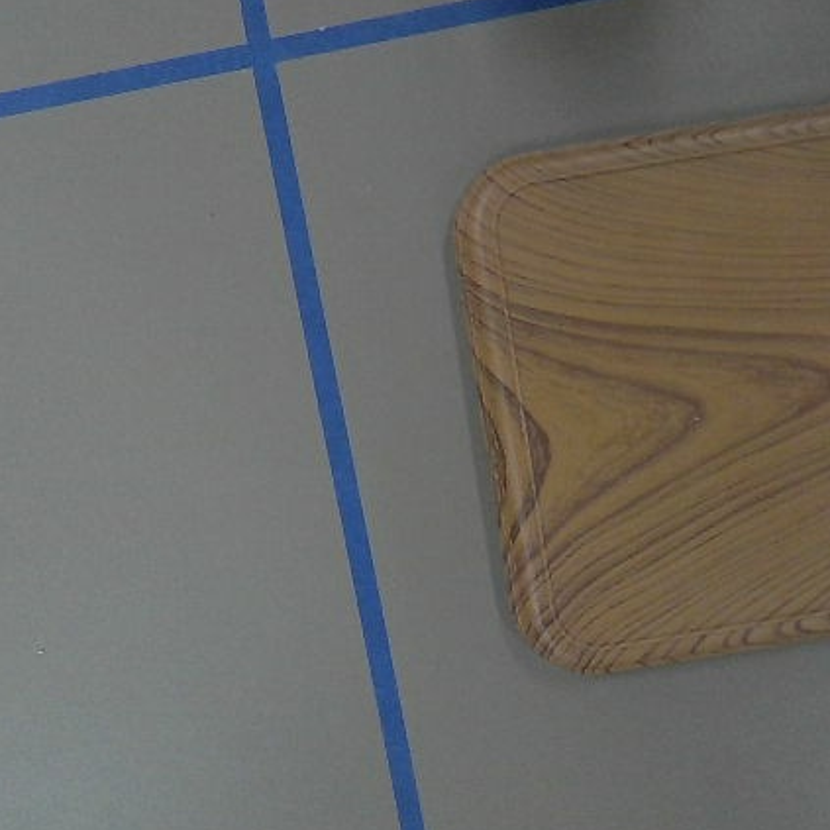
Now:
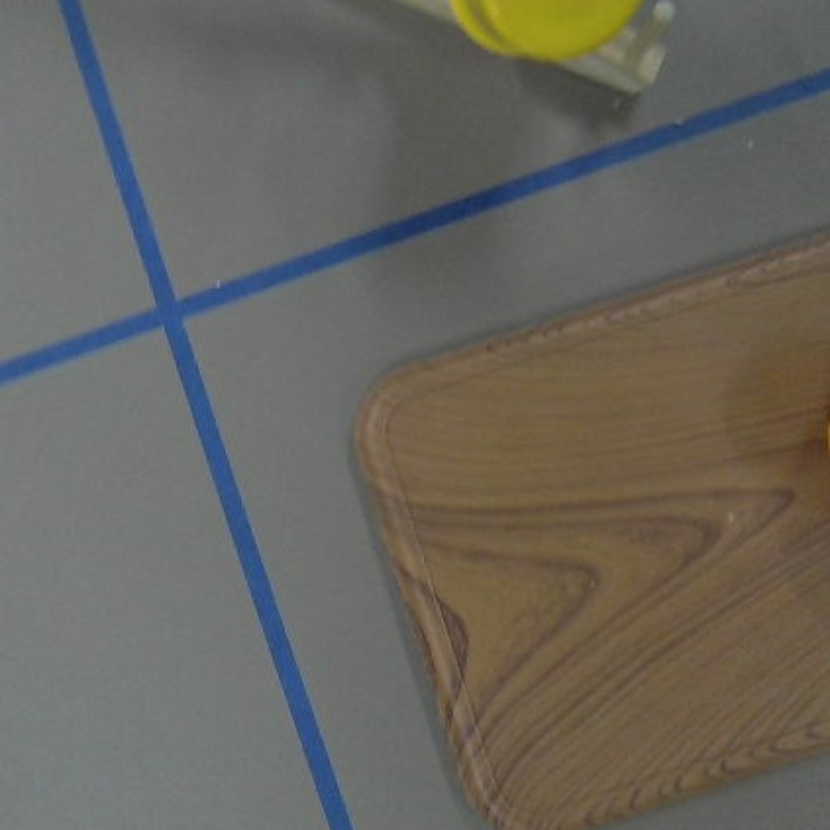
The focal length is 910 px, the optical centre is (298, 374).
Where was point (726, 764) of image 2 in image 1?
[802, 623]
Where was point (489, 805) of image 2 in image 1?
[541, 631]
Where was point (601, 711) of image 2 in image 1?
[680, 553]
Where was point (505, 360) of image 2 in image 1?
[643, 158]
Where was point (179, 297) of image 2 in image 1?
[275, 36]
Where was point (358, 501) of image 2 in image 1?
[448, 296]
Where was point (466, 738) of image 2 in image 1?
[528, 559]
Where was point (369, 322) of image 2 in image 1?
[492, 96]
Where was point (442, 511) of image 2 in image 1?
[545, 316]
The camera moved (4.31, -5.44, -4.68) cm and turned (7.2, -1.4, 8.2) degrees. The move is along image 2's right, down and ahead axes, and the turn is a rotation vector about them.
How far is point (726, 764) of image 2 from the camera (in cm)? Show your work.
Same point in image 1: (802, 623)
Lens distortion: small
Without the rotation = (802, 623) rotated by (-7.2, 1.4, -8.2) degrees = (892, 673)
Disparity in x = 892 - 726 = 166 px
Pixels from centre = 892 - 298 = 594 px
Depth = (focal length × move right - pixels from centre × move ahead) / disparity = (910 × 4.31 - 594 × (-4.68)) / 166 = (3922.1 - (-2779.92)) / 166 = 6702.02 / 166 = 40.4 cm
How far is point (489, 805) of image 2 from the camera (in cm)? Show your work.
Same point in image 1: (541, 631)
Lens distortion: small
Without the rotation = (541, 631) rotated by (-7.2, 1.4, -8.2) degrees = (620, 720)
Disparity in x = 620 - 489 = 131 px
Pixels from centre = 620 - 298 = 322 px
Depth = (focal length × move right - pixels from centre × move ahead) / disparity = (910 × 4.31 - 322 × (-4.68)) / 131 = (3922.1 - (-1506.96)) / 131 = 5429.06 / 131 = 41.4 cm
